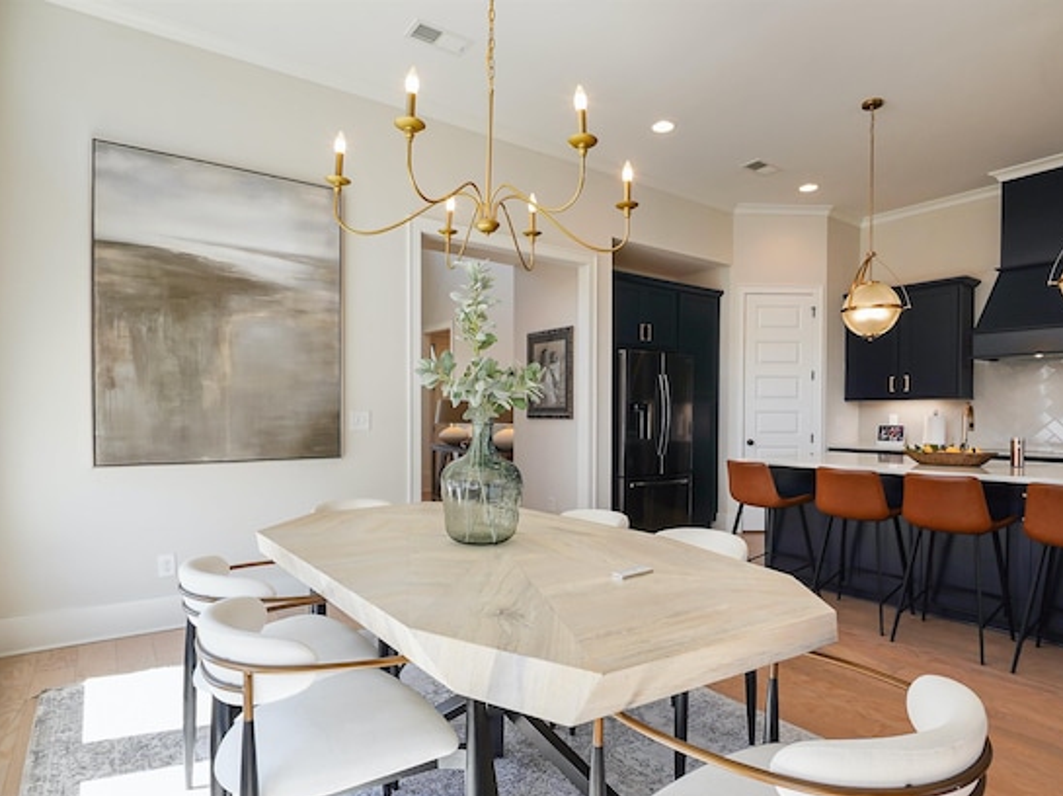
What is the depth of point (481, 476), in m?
1.860
